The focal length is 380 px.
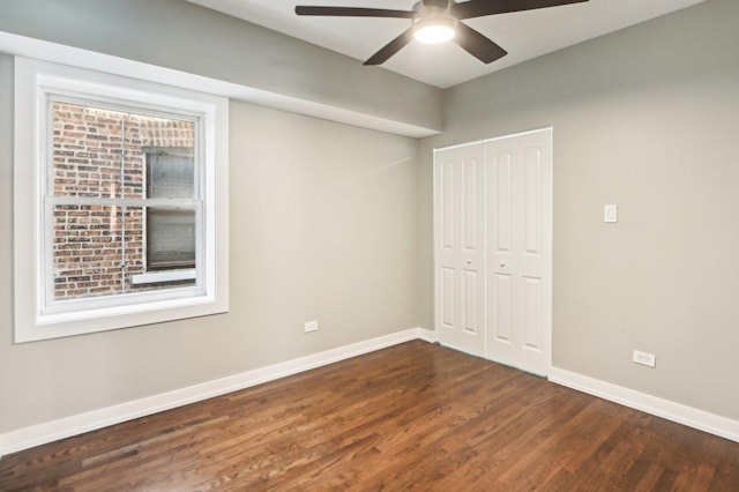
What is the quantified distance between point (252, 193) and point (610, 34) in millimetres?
3082

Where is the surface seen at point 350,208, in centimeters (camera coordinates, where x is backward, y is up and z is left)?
(-383, 38, 19)

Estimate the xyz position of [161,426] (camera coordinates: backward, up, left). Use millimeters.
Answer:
(-2506, -1206, 1390)

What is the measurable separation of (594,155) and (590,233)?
63 cm

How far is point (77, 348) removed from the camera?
2.43 meters

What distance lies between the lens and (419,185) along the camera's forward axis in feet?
14.6

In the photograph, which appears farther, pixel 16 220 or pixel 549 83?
pixel 549 83

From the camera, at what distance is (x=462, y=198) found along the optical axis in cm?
396

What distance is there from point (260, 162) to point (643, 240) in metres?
3.04

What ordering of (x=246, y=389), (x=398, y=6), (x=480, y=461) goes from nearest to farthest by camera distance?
(x=480, y=461) < (x=398, y=6) < (x=246, y=389)

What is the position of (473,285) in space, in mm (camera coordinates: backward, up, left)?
(-3895, -413, -1083)

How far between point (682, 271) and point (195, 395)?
3.62 meters

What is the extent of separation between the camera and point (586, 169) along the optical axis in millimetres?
3043

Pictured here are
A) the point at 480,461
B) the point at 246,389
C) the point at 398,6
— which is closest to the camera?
the point at 480,461

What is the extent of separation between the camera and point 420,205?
4438mm

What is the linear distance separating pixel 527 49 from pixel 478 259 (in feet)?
6.33

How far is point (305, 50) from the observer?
3049 mm

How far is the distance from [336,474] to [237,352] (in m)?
1.45

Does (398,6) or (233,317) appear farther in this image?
(233,317)

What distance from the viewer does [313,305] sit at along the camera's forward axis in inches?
140

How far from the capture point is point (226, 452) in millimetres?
2221

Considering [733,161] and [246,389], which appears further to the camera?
[246,389]

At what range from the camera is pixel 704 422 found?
2.47 metres
